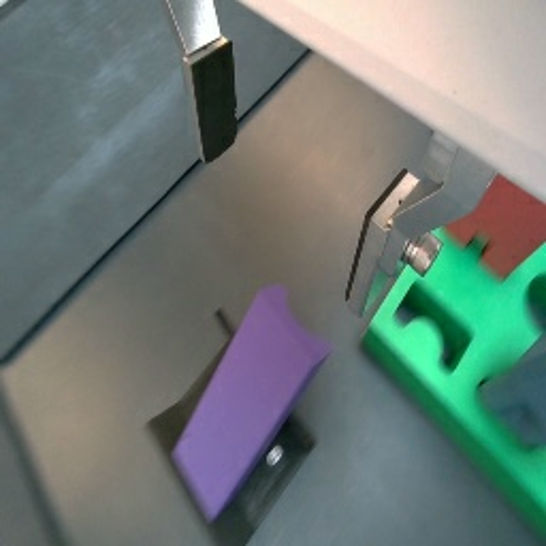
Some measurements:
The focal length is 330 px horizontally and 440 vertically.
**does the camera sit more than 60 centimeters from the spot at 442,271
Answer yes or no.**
No

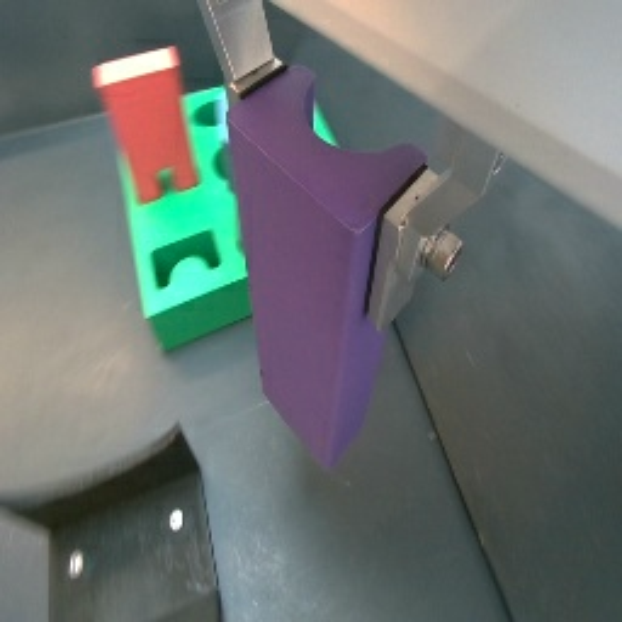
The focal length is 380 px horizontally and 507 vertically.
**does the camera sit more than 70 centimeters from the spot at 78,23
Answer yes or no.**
No

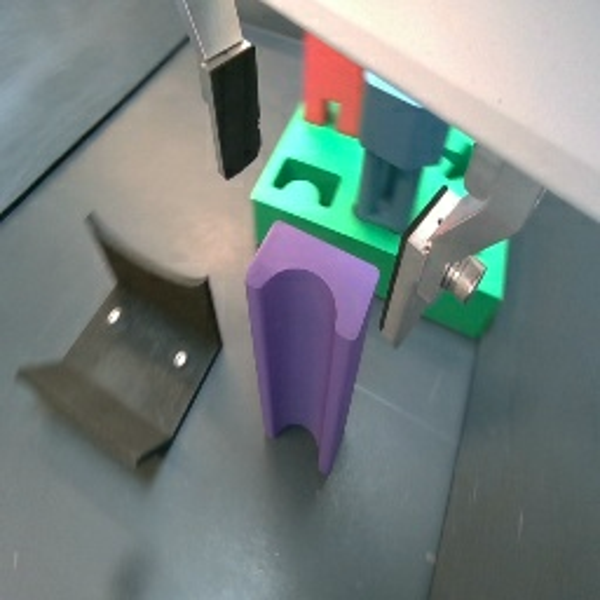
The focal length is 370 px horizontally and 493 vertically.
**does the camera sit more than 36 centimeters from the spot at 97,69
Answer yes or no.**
Yes

